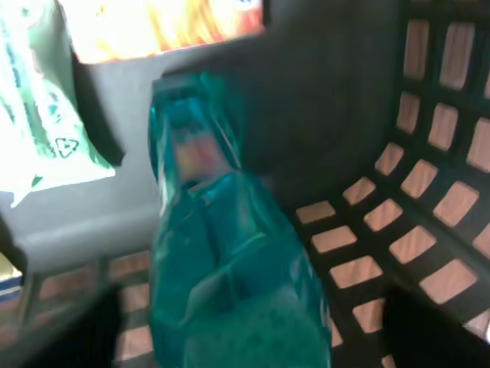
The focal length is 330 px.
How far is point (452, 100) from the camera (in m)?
0.150
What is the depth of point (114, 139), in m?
0.165
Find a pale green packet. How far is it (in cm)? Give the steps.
Location: (33, 67)
Edge pixels: (3, 102), (72, 79)
Size in pixels = sqrt((72 - 3)**2 + (102 - 79)**2) = 73 px
Physical size ~ 2.8 cm
Depth = focal length * physical size / size in pixels = 330 * 2.8 / 73 = 12.7 cm
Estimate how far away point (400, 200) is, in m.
0.177
